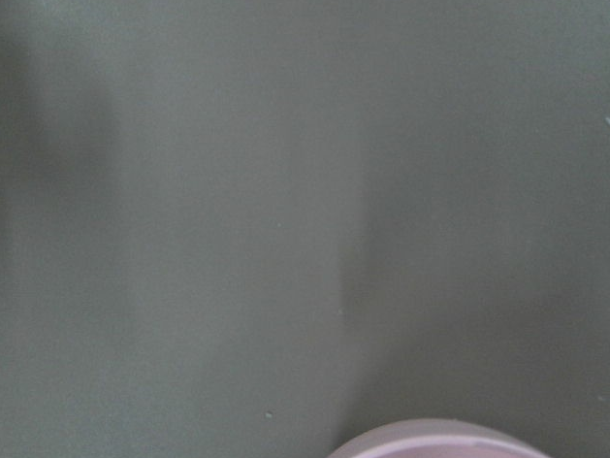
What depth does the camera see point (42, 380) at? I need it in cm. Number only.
21.4

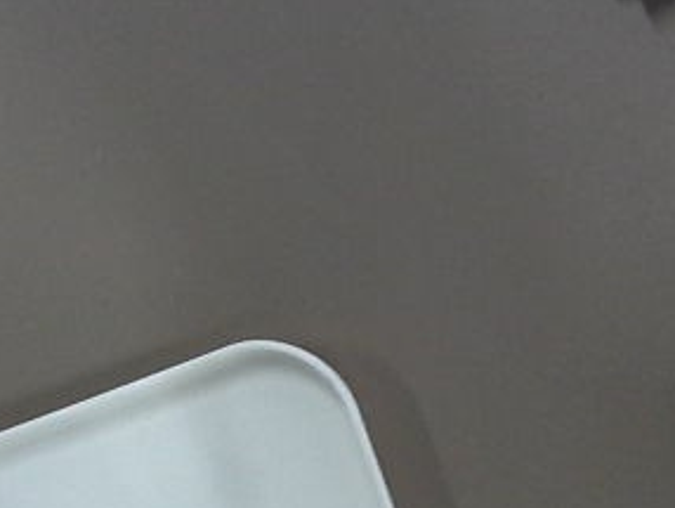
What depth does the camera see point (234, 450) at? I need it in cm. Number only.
37.8

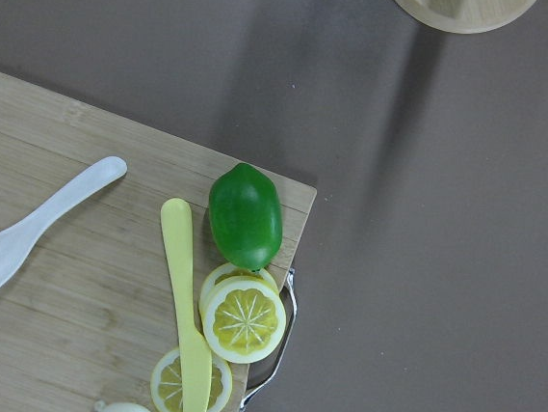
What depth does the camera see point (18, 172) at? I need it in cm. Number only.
32.6

